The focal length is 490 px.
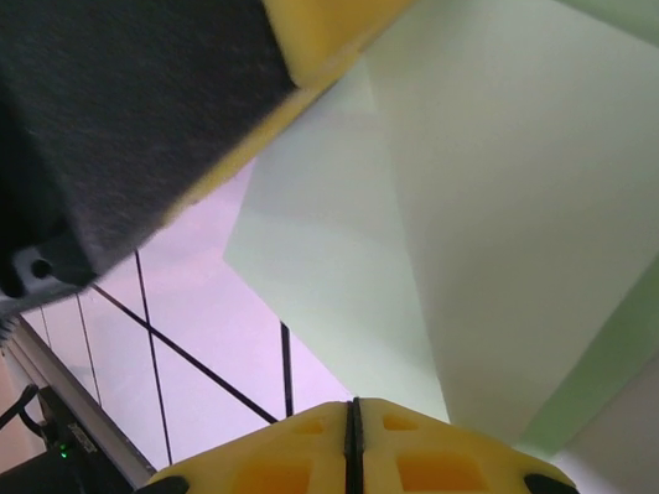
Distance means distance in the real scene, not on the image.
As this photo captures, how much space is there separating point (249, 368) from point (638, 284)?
0.409 ft

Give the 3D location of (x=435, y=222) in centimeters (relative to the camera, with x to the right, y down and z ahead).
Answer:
(2.1, -0.5, 9.7)

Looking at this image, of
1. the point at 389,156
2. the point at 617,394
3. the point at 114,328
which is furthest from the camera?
the point at 114,328

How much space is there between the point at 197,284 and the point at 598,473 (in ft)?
0.448

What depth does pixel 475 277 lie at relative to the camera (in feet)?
0.307

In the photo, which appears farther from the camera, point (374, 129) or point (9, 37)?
point (374, 129)

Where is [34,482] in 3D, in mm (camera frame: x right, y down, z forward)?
(-206, 164, 344)

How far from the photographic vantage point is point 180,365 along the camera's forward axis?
0.691 feet

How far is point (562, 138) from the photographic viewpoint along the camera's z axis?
0.246ft

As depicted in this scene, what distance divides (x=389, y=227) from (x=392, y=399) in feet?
0.143

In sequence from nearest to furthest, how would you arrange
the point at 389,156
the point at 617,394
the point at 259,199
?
the point at 617,394, the point at 389,156, the point at 259,199

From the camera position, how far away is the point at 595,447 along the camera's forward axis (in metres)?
0.084

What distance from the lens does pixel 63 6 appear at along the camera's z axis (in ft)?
0.175

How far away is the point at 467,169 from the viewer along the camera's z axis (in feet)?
0.291

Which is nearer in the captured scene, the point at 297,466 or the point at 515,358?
the point at 297,466

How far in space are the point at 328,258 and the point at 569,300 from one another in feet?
0.192

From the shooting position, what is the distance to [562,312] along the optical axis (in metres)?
0.083

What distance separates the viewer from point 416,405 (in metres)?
0.113

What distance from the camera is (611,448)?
82 mm

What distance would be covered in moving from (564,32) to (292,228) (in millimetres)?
79

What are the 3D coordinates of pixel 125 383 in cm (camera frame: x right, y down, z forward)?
(-11.3, 7.6, 27.4)

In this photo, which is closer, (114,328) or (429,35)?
(429,35)

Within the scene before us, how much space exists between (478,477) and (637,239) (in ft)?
0.137
